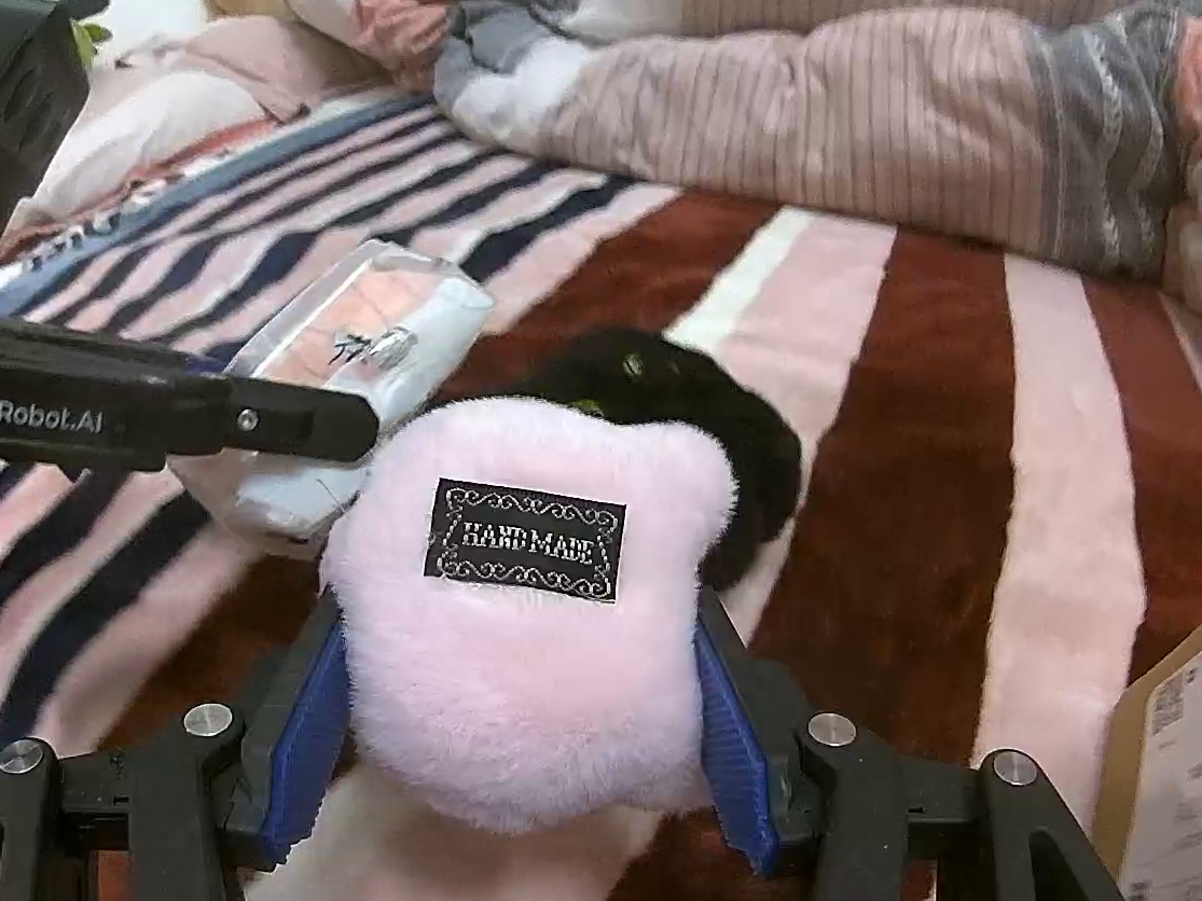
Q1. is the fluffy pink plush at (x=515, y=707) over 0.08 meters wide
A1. No

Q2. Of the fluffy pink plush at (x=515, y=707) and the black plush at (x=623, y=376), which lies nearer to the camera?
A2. The fluffy pink plush

